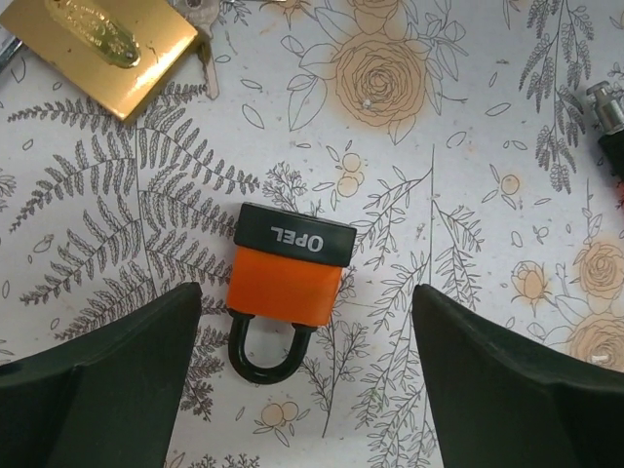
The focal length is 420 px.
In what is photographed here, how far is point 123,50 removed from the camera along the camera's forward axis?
15.4 cm

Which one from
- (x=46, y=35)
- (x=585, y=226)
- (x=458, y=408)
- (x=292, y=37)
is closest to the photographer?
(x=458, y=408)

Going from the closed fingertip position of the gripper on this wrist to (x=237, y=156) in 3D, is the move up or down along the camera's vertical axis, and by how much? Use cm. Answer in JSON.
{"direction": "up", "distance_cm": 5.3}

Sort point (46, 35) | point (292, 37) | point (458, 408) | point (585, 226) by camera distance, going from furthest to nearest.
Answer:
1. point (585, 226)
2. point (292, 37)
3. point (46, 35)
4. point (458, 408)

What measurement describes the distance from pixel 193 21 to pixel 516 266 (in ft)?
0.584

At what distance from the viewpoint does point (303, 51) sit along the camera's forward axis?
0.583ft

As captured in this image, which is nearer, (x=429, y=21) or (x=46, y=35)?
(x=46, y=35)

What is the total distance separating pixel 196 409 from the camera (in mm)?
178

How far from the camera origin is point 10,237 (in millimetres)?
164

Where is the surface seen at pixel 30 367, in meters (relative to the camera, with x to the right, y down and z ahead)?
(-0.052, 0.025, 0.077)

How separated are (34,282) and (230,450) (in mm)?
108

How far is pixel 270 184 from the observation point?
178mm

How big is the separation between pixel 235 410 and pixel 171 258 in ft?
0.234

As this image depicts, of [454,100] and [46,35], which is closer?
[46,35]

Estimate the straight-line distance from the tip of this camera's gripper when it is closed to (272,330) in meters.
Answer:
0.041

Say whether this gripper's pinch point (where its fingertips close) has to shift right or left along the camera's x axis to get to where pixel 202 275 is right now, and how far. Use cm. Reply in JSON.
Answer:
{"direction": "left", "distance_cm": 4.4}

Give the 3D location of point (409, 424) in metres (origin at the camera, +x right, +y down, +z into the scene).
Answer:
(0.045, 0.088, 0.192)

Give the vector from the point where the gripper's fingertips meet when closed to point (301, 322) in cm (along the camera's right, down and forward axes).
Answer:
(-0.2, 1.4, 1.5)

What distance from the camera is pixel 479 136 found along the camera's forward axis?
190 mm

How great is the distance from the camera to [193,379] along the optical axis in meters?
0.177

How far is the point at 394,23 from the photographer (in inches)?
7.19

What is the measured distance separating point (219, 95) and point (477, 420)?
0.149 meters

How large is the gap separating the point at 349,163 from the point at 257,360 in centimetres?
9.4

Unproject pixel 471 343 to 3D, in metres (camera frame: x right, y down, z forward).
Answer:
(0.036, 0.025, 0.094)

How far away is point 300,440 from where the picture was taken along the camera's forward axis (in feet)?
0.606

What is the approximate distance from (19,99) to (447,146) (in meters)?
0.178

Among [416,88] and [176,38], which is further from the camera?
[416,88]
